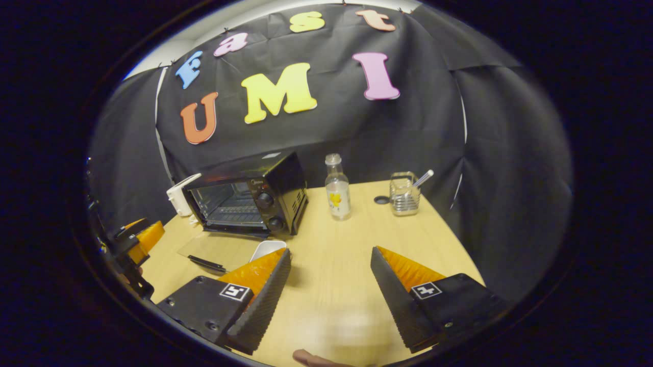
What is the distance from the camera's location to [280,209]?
37.2cm

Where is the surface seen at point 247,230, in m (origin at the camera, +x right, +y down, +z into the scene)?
(-0.230, 0.142, 0.418)

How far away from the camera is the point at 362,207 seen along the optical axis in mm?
516

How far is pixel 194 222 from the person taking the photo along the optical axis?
1.737 ft

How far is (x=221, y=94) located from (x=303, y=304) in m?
1.033

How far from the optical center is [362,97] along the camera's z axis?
609mm

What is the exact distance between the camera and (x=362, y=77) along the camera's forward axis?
0.567m

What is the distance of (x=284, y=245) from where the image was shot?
32.9 centimetres

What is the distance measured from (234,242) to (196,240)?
8.06 inches

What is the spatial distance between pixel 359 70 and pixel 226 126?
0.717m

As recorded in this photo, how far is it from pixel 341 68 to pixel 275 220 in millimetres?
743

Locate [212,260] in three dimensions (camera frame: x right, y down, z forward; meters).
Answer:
(-0.323, 0.235, 0.334)

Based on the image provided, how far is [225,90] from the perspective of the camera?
598 mm

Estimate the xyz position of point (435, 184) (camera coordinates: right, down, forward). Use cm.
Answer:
(57.0, -1.5, 74.6)

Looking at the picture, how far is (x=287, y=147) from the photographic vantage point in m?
0.720

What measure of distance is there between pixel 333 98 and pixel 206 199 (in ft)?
2.243

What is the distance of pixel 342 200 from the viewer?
440mm

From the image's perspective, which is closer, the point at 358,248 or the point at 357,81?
the point at 358,248

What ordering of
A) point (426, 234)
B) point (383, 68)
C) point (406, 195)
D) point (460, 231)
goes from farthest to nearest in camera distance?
point (460, 231) > point (383, 68) > point (406, 195) > point (426, 234)

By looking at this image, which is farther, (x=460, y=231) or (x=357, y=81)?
(x=460, y=231)

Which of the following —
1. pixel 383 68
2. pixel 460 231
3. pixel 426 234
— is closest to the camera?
pixel 426 234

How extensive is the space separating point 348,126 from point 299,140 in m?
0.225

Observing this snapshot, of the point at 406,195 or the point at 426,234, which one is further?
the point at 406,195
